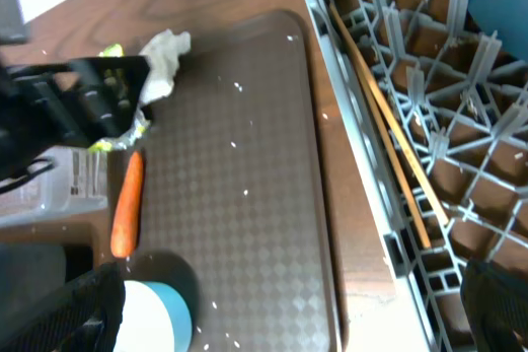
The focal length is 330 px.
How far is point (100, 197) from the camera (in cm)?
44.0
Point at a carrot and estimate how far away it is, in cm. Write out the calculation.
Pixel: (128, 209)
Edges: (121, 256), (134, 152)
Size in the image = sqrt((134 - 121)**2 + (256 - 152)**2) = 105 px
Real size ~ 13.5 cm
Depth = focal length * real size / size in the image = 330 * 13.5 / 105 = 42.4 cm
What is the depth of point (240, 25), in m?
0.409
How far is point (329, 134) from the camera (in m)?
0.353
